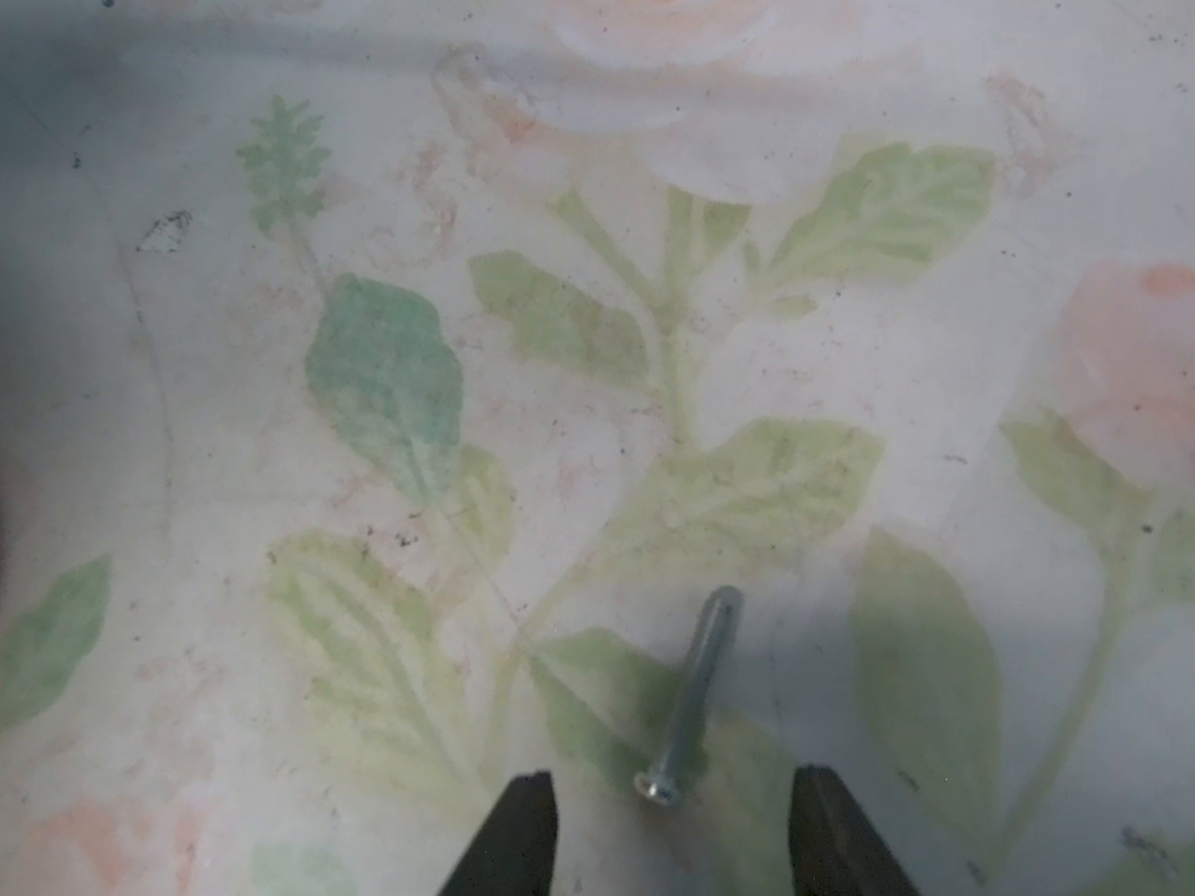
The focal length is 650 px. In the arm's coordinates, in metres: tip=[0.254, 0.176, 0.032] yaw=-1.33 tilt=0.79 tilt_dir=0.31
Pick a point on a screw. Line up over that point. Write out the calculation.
Screw: at (655, 781)
Spot straight below the gripper: (667, 773)
Gap right in the image ≈ -0.001 m
Gap up in the image ≈ -0.001 m
Image right, in the arm's axes = (cos(yaw), sin(yaw)) = (cos(-1.33), sin(-1.33)) = (0.238, -0.971)
Image up, in the arm's axes = (-sin(yaw), cos(yaw)) = (0.971, 0.238)
Move = gap right × image right + gap up × image up = -0.001 × (0.238, -0.971) + (-0.001) × (0.971, 0.238) = (-0.001, 0.001) m
Goal = tip + move = (0.254, 0.176) + (-0.001, 0.001) = (0.253, 0.177) m
Length of the move = √((-0.001)² + 0.001²) = 0.001 m
Lined up already (within 0.02 m)? 0.001 < 0.02, so yes
